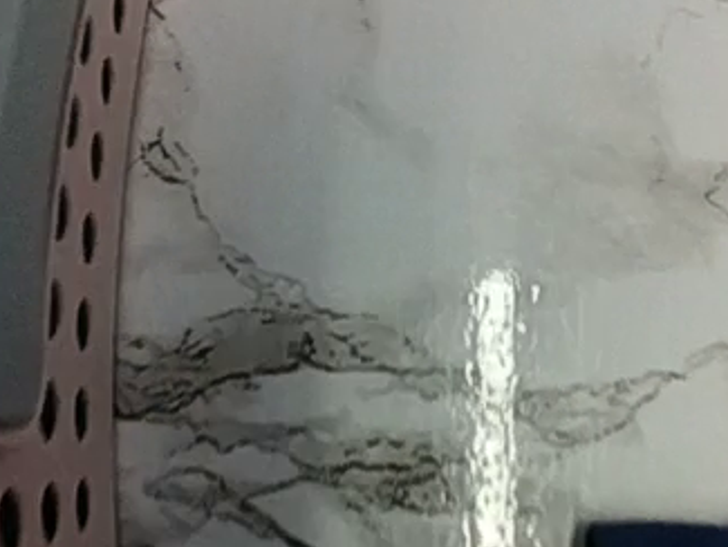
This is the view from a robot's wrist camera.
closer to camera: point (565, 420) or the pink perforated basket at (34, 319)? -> pink perforated basket at (34, 319)
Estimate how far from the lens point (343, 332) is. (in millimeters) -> 146
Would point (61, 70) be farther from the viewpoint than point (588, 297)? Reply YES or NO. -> NO
